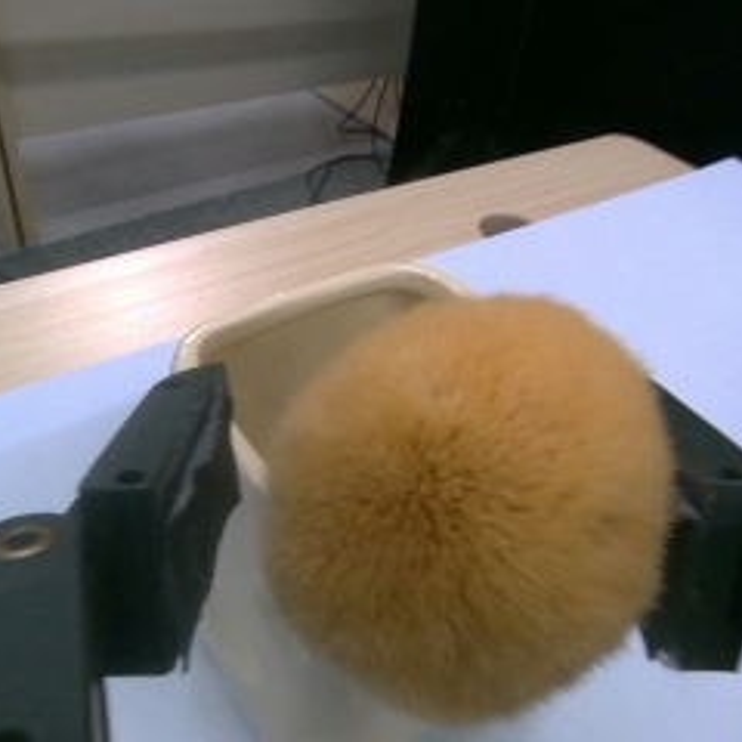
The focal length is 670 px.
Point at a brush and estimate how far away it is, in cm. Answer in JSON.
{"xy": [468, 517], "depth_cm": 5.3}
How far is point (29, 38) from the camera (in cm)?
120.0
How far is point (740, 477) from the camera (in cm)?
7.3
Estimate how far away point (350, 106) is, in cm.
198.6
